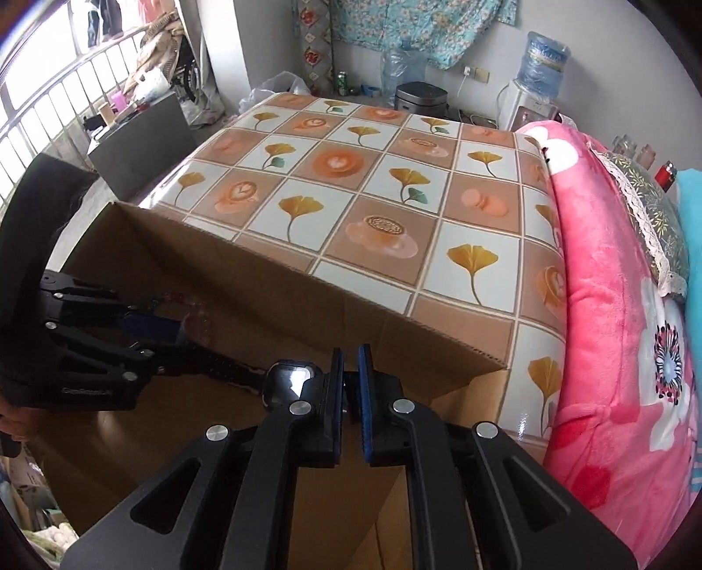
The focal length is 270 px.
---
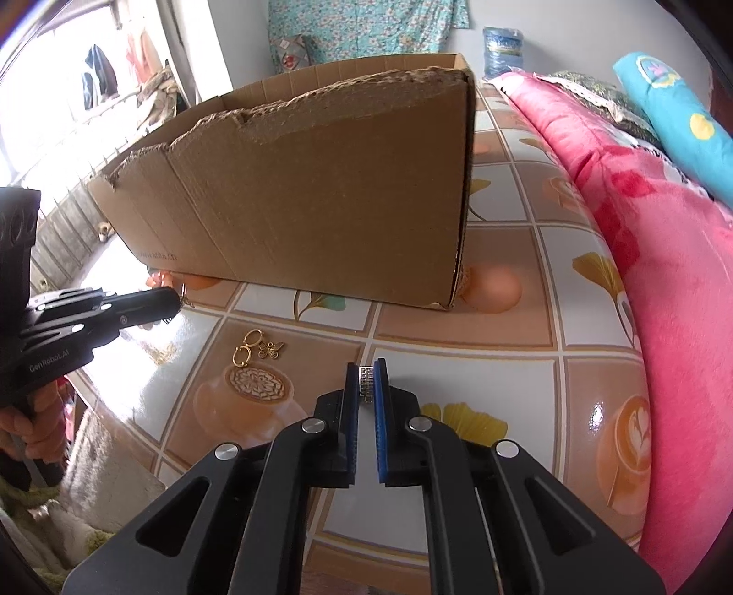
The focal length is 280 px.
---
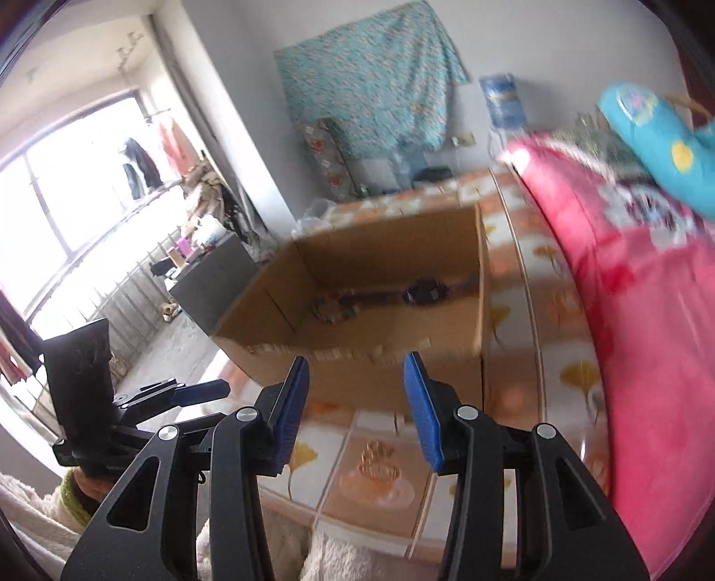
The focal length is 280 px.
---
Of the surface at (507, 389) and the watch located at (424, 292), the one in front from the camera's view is the surface at (507, 389).
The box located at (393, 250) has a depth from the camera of 15 in.
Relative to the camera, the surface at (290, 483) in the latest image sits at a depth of 9 in.
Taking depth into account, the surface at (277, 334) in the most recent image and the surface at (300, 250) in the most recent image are 6 in apart.
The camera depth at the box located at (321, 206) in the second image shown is 4 in.
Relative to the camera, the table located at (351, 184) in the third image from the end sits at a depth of 12 in.
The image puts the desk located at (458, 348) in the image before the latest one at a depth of 5 in.
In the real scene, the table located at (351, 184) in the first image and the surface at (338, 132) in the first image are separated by 6 in, point to point.
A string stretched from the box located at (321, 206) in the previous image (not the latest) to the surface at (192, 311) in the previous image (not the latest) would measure 5 in.
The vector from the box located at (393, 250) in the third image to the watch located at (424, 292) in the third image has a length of 3 in.
